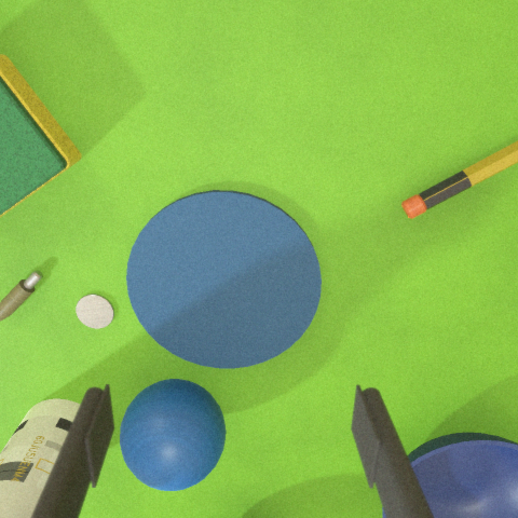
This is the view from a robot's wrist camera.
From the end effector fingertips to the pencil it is 6.6 inches.
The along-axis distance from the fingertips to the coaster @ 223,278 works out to 5.1 inches.
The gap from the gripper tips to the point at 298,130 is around 5.7 inches.
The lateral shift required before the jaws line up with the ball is 1.1 inches left.
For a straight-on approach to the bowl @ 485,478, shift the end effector 6.0 inches right and 6.1 inches down.
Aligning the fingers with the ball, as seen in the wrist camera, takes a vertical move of 3.5 inches down.
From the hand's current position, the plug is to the left.
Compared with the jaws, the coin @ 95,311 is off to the left.
